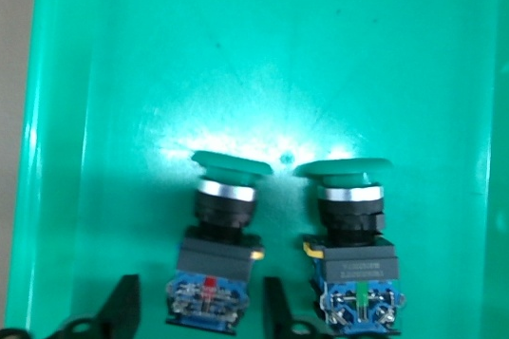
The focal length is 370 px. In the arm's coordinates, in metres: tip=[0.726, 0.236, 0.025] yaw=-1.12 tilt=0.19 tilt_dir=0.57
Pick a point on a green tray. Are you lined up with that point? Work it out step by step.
Green tray: at (301, 47)
Going straight down, the gripper lands at: (203, 296)
Error right in the picture ≈ 0.051 m
Error up in the picture ≈ 0.121 m
Picture right, in the arm's axes = (cos(yaw), sin(yaw)) = (cos(-1.12), sin(-1.12)) = (0.436, -0.900)
Picture up, in the arm's axes = (-sin(yaw), cos(yaw)) = (0.900, 0.436)
Move = error right × picture right + error up × picture up = 0.051 × (0.436, -0.900) + 0.121 × (0.900, 0.436) = (0.131, 0.007) m
Target = tip + move = (0.726, 0.236) + (0.131, 0.007) = (0.857, 0.243) m
Distance to move = √(0.131² + 0.007²) = 0.131 m
Lined up (within 0.02 m)? 0.131 ≥ 0.02, so no
